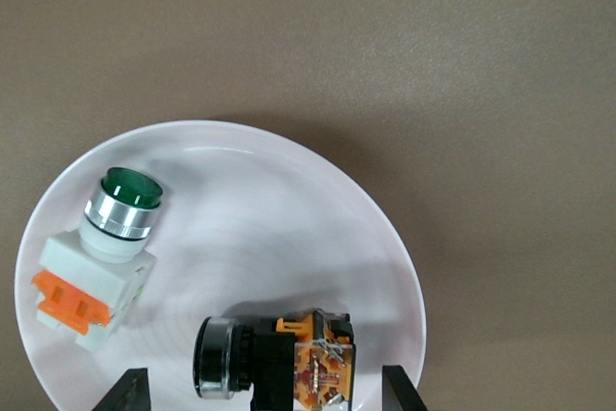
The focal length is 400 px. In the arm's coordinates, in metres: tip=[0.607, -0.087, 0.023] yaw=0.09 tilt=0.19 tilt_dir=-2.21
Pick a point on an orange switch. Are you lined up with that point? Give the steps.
Orange switch: at (274, 366)
Going straight down, the gripper lands at: (265, 371)
Offset right in the picture ≈ 0.003 m
Offset up in the picture ≈ 0.003 m
Picture right, in the arm's axes = (cos(yaw), sin(yaw)) = (cos(0.09), sin(0.09)) = (0.996, 0.090)
Picture up, in the arm's axes = (-sin(yaw), cos(yaw)) = (-0.090, 0.996)
Move = offset right * picture right + offset up * picture up = 0.003 * (0.996, 0.090) + 0.003 * (-0.090, 0.996) = (0.003, 0.003) m
Target = tip + move = (0.607, -0.087) + (0.003, 0.003) = (0.610, -0.084) m
Distance to move = sqrt(0.003^2 + 0.003^2) = 0.004 m
Lined up (within 0.02 m)? 0.004 < 0.02, so yes
